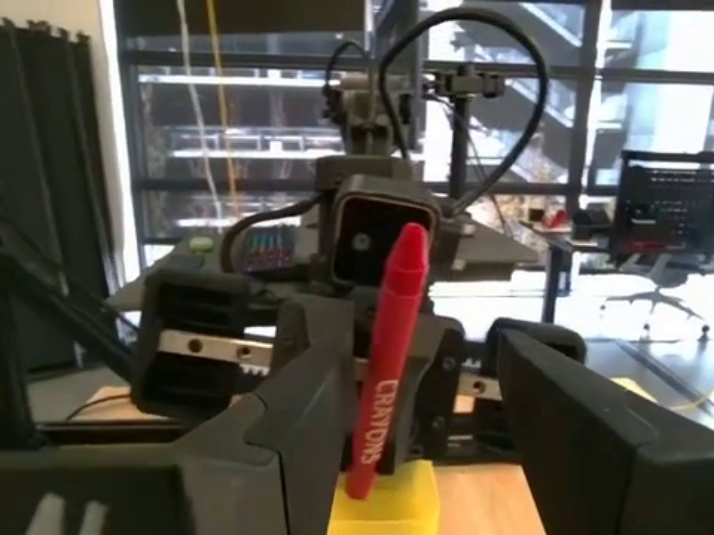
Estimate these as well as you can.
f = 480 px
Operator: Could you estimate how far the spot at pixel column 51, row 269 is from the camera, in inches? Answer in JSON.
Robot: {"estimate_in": 19}
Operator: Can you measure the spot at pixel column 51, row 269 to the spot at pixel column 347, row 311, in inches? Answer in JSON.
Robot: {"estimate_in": 16}
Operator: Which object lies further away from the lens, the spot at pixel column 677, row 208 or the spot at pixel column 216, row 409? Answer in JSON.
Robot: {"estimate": "spot at pixel column 677, row 208"}
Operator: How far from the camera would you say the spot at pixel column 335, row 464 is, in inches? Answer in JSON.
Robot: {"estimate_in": 3}
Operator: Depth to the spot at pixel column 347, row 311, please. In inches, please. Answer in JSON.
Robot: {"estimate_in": 7}
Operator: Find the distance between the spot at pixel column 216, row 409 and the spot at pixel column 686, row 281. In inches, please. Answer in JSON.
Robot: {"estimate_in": 146}
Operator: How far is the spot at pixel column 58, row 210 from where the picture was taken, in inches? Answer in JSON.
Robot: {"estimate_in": 111}
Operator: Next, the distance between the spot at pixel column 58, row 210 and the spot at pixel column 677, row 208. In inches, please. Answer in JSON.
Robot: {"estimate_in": 124}
